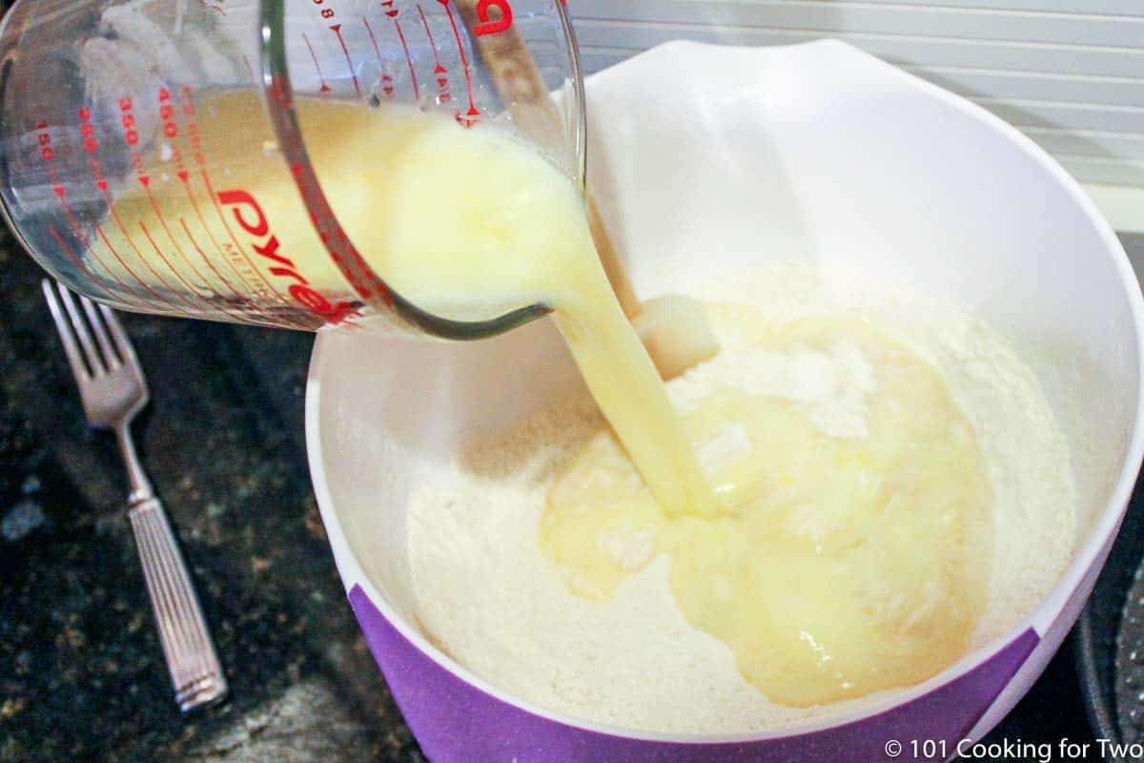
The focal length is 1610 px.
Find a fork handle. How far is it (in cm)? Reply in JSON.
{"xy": [177, 609], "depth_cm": 61.5}
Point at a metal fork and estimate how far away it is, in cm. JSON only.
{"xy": [145, 512], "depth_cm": 64.1}
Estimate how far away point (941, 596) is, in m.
0.559
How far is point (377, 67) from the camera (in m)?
0.501
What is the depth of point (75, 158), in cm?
47.1
